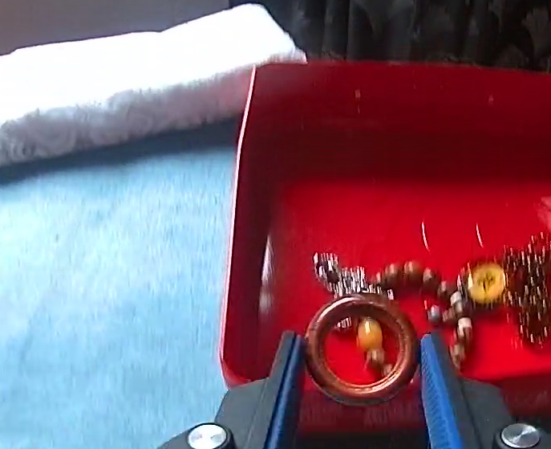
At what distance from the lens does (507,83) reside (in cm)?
32.0

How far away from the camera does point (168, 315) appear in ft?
0.912

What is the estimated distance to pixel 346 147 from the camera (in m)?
0.361

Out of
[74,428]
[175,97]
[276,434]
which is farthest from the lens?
[175,97]

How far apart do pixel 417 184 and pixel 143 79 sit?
0.221m

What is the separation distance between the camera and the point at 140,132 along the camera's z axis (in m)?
0.370

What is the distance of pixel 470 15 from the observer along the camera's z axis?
840 millimetres

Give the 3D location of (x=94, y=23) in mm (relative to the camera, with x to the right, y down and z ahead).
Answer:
(-436, -453, 1022)

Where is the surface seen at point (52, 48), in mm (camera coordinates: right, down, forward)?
(-225, -167, 428)

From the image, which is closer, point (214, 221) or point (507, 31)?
point (214, 221)

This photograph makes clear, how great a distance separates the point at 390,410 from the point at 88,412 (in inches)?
6.26

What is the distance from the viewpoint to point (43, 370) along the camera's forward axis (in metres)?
0.256

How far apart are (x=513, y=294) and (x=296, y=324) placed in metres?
0.130

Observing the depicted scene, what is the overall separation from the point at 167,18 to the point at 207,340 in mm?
921

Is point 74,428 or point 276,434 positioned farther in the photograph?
point 74,428

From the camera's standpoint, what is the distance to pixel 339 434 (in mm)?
224

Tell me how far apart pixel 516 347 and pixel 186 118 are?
0.282 meters

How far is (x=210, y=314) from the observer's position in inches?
10.91

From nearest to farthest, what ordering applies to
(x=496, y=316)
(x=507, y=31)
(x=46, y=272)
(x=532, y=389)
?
1. (x=532, y=389)
2. (x=496, y=316)
3. (x=46, y=272)
4. (x=507, y=31)

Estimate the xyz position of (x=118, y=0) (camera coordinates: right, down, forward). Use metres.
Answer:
(-0.367, -0.487, 0.979)

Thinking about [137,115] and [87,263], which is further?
[137,115]

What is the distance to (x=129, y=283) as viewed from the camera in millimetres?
293

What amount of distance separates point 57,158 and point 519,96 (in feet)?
1.189
